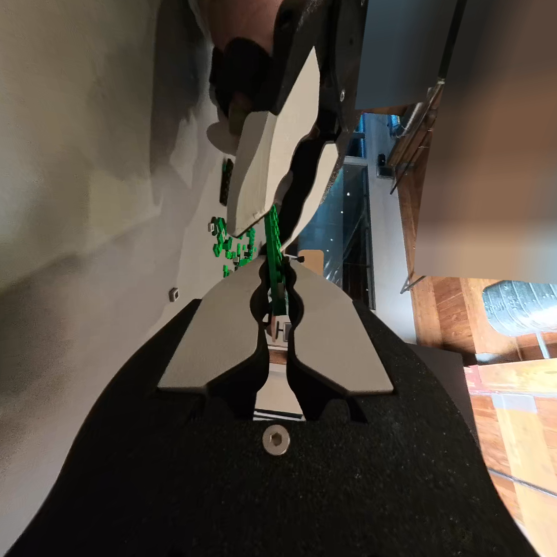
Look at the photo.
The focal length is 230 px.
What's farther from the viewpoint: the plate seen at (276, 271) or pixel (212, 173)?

pixel (212, 173)

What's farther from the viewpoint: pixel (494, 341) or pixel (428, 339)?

pixel (428, 339)

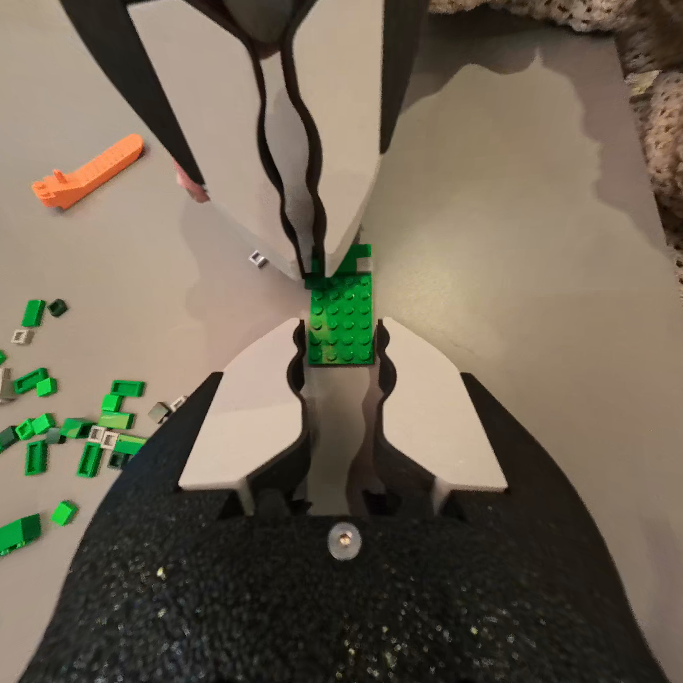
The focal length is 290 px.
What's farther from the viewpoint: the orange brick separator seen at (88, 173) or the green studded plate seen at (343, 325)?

orange brick separator

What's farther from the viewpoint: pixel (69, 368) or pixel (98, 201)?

pixel (98, 201)

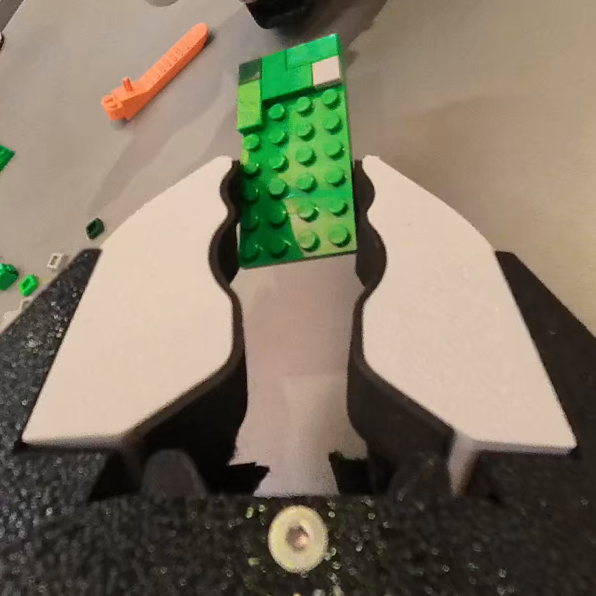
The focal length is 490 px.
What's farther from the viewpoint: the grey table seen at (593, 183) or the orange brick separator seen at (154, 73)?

orange brick separator

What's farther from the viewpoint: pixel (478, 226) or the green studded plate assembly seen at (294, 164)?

pixel (478, 226)

